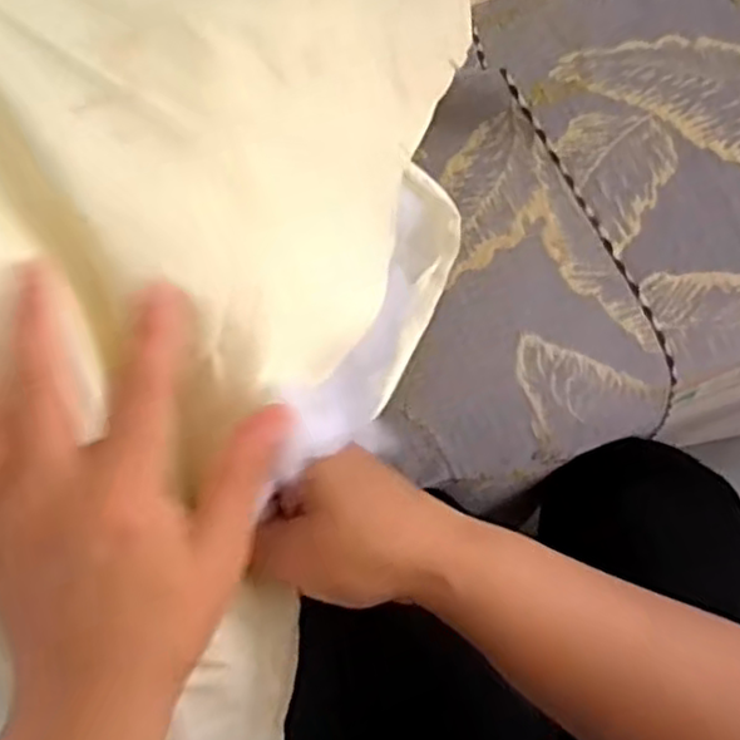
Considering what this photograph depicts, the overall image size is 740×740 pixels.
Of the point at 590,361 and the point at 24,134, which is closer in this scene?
the point at 24,134

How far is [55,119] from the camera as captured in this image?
34.3 centimetres

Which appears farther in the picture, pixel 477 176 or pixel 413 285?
pixel 477 176

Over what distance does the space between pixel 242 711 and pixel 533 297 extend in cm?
27.8

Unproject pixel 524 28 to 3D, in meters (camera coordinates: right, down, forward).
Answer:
(0.120, -0.265, 0.592)

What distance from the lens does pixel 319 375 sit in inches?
14.53

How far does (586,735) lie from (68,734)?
0.207m

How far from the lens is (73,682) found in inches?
11.58

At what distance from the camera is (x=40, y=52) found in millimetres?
351

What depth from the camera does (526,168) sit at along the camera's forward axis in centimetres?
53.6

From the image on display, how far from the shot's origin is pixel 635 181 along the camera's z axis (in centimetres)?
53.2

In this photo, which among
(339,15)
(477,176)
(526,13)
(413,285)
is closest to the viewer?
(339,15)

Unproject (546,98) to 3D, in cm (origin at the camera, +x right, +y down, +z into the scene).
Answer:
(12.9, -19.8, 56.5)

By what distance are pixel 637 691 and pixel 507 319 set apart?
0.753ft

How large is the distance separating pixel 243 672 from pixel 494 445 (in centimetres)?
20.9

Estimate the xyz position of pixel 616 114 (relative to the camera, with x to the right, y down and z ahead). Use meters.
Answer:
(0.176, -0.182, 0.553)

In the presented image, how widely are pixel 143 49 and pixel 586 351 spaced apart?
31.0 centimetres

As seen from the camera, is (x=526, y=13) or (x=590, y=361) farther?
(x=526, y=13)

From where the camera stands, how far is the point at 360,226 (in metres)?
0.401

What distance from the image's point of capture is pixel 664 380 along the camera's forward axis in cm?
51.5

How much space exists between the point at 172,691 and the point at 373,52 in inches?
12.32

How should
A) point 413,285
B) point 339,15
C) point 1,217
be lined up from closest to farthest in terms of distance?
point 1,217
point 339,15
point 413,285

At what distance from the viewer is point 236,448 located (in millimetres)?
316
